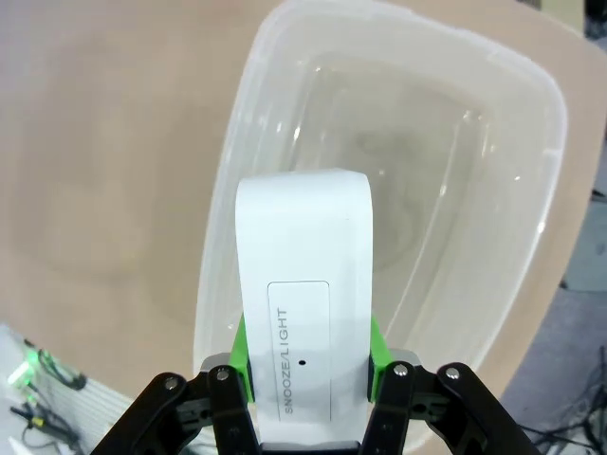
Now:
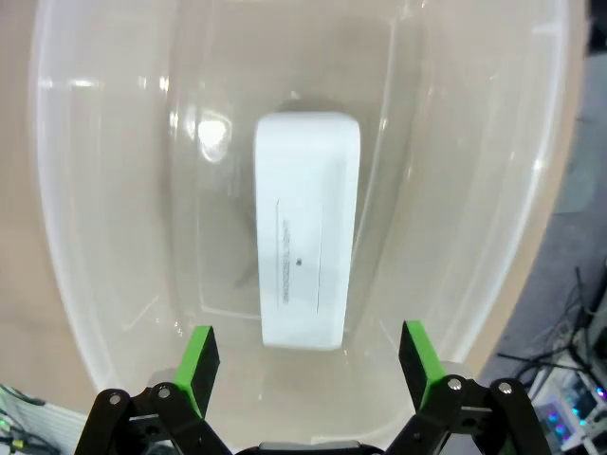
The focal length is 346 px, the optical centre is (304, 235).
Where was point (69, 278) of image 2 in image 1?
[211, 273]
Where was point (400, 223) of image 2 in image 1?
[441, 276]
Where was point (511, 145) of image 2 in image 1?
[520, 228]
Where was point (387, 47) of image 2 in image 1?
[449, 147]
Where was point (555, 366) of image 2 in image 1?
[569, 442]
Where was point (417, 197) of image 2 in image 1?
[456, 259]
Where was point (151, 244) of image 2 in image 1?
hidden
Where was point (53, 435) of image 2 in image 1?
[78, 421]
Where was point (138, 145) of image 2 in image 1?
hidden
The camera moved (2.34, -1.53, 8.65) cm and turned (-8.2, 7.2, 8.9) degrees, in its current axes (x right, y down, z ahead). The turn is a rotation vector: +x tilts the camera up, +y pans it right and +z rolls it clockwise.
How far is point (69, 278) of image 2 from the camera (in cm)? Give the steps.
In image 1: (211, 273)
Lens distortion: too large to triangulate
Estimated depth ≈ 14.2 cm
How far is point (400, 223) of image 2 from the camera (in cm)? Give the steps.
In image 1: (441, 276)
Lens distortion: too large to triangulate
Estimated depth ≈ 24.2 cm
